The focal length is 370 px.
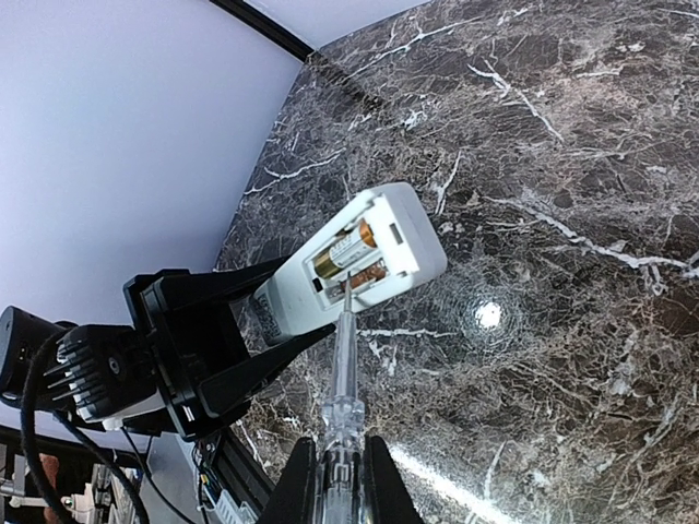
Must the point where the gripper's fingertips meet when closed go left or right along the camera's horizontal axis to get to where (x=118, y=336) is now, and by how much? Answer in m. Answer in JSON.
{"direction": "left", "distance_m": 0.095}

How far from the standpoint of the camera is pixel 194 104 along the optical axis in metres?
0.67

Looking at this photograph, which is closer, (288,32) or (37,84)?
(37,84)

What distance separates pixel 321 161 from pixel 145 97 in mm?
389

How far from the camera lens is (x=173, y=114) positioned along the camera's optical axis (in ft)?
2.12

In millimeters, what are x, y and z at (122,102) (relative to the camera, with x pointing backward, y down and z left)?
(-579, -303, 407)

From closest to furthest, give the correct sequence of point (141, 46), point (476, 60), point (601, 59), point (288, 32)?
1. point (601, 59)
2. point (476, 60)
3. point (141, 46)
4. point (288, 32)

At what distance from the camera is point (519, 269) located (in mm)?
266

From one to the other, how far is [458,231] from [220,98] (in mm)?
601

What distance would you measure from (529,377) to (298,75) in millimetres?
732

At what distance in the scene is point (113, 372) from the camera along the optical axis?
126 mm

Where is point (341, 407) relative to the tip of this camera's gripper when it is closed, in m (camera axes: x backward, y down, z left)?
(-0.003, -0.013, 0.000)

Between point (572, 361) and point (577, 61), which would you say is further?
point (577, 61)

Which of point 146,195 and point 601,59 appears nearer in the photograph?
point 601,59

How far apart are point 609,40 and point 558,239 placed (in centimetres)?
20.9

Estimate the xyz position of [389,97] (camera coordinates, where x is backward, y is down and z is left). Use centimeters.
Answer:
(-46.4, -22.0, -6.6)

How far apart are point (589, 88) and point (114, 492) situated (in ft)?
4.49

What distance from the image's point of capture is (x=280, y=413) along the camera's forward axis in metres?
0.42

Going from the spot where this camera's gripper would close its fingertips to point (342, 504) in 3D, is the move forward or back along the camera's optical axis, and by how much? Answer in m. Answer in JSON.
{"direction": "back", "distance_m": 0.029}

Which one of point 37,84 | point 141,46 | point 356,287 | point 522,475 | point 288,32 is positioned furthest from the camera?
point 288,32

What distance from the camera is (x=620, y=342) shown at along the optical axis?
192 mm

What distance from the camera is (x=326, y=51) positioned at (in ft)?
2.22

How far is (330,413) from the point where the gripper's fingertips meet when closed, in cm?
1.2

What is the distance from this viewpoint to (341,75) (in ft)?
1.93

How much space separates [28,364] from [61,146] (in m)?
0.56

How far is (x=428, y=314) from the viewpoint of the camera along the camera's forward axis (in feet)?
1.04

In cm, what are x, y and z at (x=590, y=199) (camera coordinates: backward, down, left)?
(-23.6, -4.8, -18.9)
